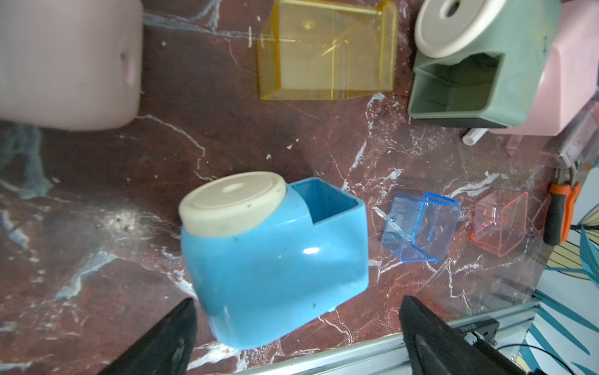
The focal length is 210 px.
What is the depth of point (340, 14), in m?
0.09
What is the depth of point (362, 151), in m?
0.16
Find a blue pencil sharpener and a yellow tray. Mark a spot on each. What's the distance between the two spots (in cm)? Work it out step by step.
Blue pencil sharpener: pixel (275, 259), depth ≈ 8.6 cm
Yellow tray: pixel (328, 52), depth ≈ 8.7 cm
Difference in the image plane ≈ 8.3 cm
Depth difference = 8.7 − 8.6 = 0.1 cm
Distance = √(difference in the image plane² + depth difference²) = √(8.3² + 0.1²) = 8.3 cm
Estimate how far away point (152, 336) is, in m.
0.07
